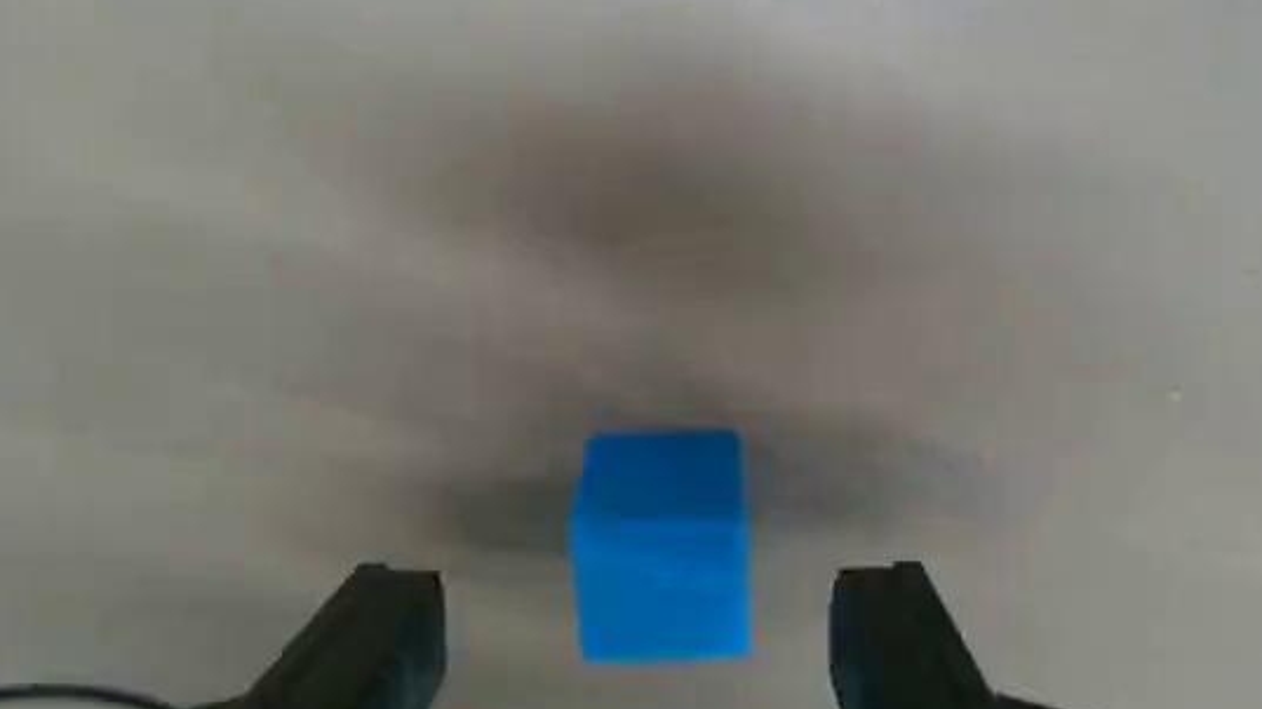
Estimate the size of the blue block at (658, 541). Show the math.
Actual size ≈ 4.8 cm
Opposite edges: (655, 433), (663, 663)
Size in pixels = √((663 - 655)² + (663 - 433)²) = 230 px
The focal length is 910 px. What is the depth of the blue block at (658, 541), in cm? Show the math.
Depth = focal length × actual size / size in pixels = 910 × 4.8 / 230 = 19.0 cm
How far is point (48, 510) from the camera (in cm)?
21.2
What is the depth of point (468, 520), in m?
0.214
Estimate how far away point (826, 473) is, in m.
0.210
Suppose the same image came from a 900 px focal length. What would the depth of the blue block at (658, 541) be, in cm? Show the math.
Depth = focal length × actual size / size in pixels = 900 × 4.8 / 230 = 18.8 cm
